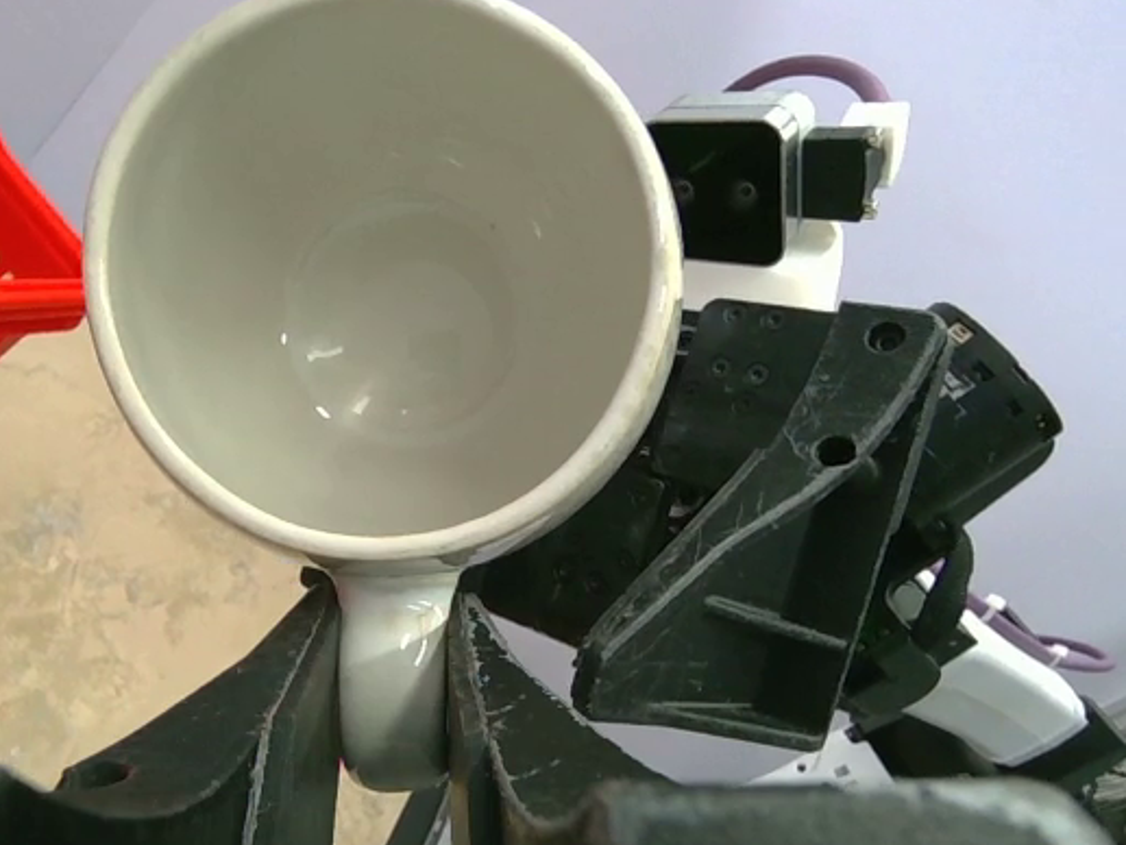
Which side of centre would the handle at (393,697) appear on in a copy of this photo wrongly mirrored left-to-right twice, right or left?
left
Suppose you trimmed away the right half of the picture. Would most of the white mug remain?
yes
